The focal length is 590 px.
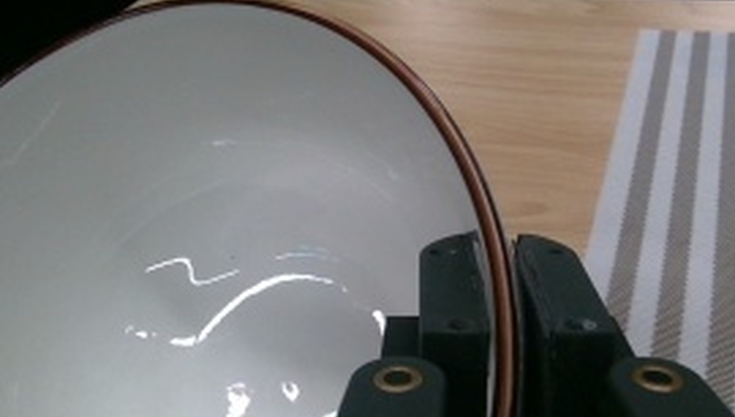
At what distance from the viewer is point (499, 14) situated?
0.483 metres

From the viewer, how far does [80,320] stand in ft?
0.593

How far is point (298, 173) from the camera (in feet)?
0.556

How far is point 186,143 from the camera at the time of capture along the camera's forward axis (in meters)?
0.176

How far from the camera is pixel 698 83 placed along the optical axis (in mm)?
362

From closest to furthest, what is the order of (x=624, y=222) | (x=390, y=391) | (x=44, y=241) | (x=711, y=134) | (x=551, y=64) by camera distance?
(x=390, y=391)
(x=44, y=241)
(x=624, y=222)
(x=711, y=134)
(x=551, y=64)

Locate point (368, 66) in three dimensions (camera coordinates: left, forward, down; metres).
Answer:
(-0.001, 0.124, -0.029)

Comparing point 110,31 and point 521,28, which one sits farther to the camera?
point 521,28

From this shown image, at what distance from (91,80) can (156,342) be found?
0.245 ft

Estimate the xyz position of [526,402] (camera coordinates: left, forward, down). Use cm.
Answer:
(-2.2, 7.9, 2.7)

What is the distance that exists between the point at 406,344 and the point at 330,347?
0.090 meters

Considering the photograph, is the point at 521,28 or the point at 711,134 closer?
the point at 711,134

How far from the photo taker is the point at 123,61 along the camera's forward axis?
16.3 centimetres

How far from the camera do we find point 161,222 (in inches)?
7.17

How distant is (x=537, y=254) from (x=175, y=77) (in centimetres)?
11.3

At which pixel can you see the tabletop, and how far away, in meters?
[551, 53], 0.426 meters

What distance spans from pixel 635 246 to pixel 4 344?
25.7 centimetres

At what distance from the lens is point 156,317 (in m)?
0.183

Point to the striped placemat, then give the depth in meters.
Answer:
(717,153), 0.313 meters
